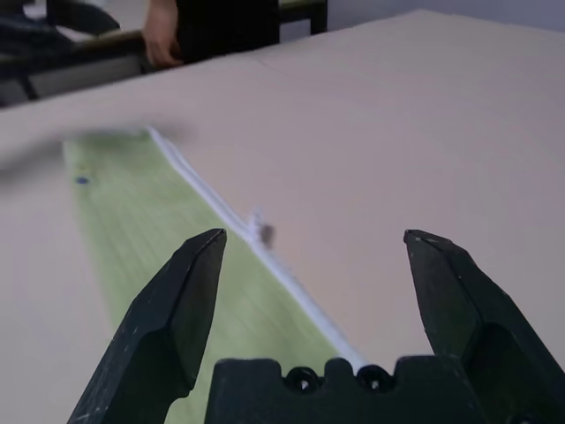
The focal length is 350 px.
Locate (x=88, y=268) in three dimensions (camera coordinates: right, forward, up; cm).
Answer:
(-14.8, 26.9, -4.4)

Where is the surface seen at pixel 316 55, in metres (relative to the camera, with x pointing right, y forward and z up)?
(0.071, 0.656, 0.294)

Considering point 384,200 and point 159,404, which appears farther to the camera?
point 384,200

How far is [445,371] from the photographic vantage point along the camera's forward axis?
0.062 m

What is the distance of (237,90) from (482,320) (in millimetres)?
519

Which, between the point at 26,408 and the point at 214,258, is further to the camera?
the point at 26,408

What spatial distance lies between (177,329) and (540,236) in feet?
1.033

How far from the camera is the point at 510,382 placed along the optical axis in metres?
0.070

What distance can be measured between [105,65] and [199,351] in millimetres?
737

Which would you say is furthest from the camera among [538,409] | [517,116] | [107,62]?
[107,62]

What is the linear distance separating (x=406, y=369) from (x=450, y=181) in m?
0.322

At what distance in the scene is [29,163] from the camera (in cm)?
39.1

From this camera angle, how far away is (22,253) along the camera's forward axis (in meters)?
0.284

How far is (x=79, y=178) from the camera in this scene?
14.01 inches

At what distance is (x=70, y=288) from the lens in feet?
0.837

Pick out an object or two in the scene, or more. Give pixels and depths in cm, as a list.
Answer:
- strip (151,230): 28.4 cm

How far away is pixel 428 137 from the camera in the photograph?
41.1 centimetres

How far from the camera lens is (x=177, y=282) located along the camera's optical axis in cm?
8.9
